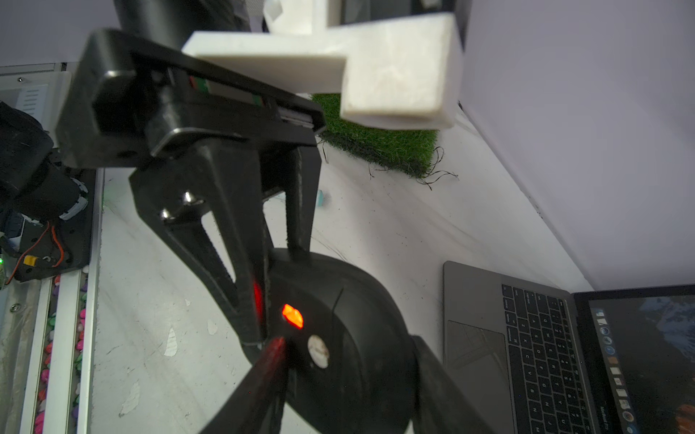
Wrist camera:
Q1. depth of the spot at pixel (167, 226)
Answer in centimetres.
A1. About 10.7 centimetres.

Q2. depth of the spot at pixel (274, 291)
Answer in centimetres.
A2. About 9.7 centimetres.

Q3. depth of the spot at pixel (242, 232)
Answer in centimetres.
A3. About 9.1 centimetres.

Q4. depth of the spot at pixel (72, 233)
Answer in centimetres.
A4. About 33.0 centimetres.

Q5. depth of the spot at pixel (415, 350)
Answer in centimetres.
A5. About 8.2 centimetres.

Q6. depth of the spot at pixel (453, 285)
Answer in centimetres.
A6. About 37.0 centimetres.

